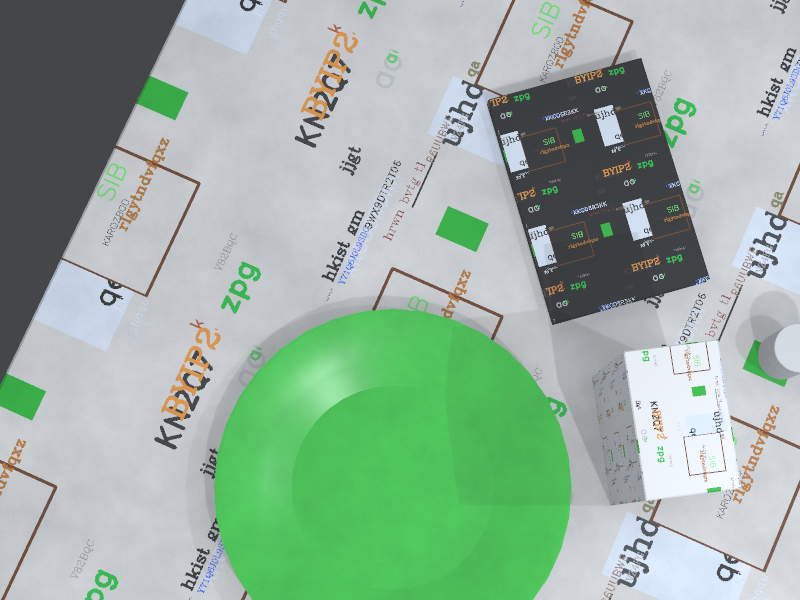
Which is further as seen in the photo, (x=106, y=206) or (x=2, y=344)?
(x=2, y=344)

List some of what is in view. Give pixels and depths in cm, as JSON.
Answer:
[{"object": "box", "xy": [666, 423], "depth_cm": 102.3}, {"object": "plate", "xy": [392, 467], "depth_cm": 118.8}]

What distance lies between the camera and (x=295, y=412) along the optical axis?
118.9cm

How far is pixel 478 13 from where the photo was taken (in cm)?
124.0

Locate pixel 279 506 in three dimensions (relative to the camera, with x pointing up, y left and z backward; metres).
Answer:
(-0.149, 0.087, -1.181)

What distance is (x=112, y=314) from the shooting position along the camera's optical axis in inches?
47.56

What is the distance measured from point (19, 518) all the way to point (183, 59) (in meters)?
0.360

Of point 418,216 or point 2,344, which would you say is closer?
point 418,216

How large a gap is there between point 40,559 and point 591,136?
50.6 cm

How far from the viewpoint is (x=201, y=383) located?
3.940 feet

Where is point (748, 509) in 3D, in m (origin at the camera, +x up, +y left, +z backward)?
(-0.152, -0.252, -1.187)

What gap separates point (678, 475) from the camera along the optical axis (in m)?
1.018

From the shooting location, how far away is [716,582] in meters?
1.180

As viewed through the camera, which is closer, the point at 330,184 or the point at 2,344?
the point at 330,184

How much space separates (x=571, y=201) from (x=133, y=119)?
332 millimetres

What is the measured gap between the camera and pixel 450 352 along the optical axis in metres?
1.188

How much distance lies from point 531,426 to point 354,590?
17.3 cm

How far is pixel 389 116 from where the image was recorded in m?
1.229
